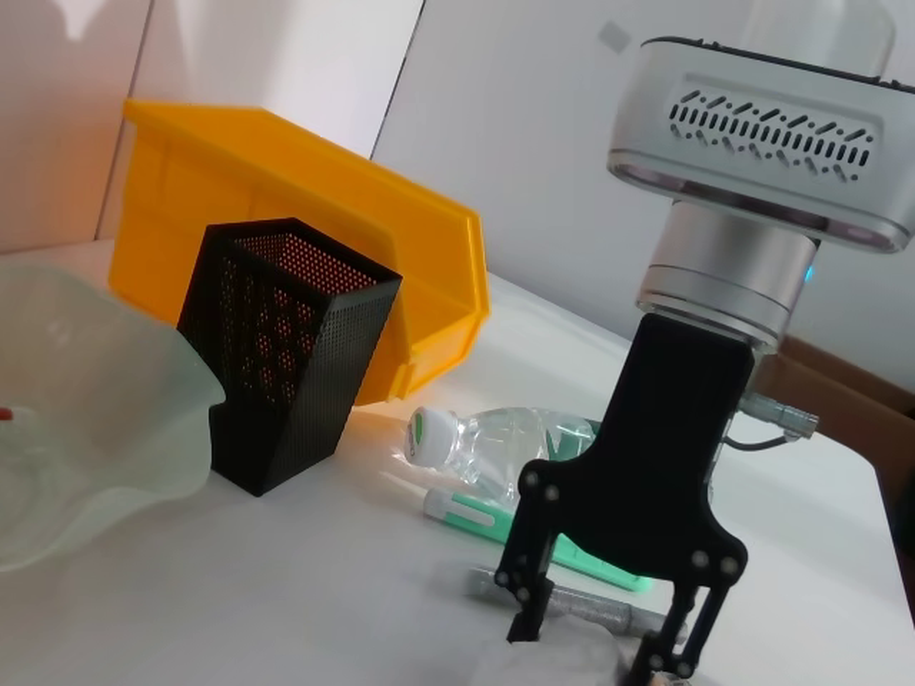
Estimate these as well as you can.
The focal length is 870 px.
Centring the pen holder located at <283, 315> horizontally in the frame: does it need to travel right or left?
right

In the wrist camera image, does the bottle need to be moved right or left to be at the pen holder located at <283, 315>?
left

To reach the pen holder located at <283, 315> in this image, which way should the bottle go vertically?
up

Check this for me: is the pen holder located at <283, 315> narrower than 2.1 inches? Answer yes or no.
no

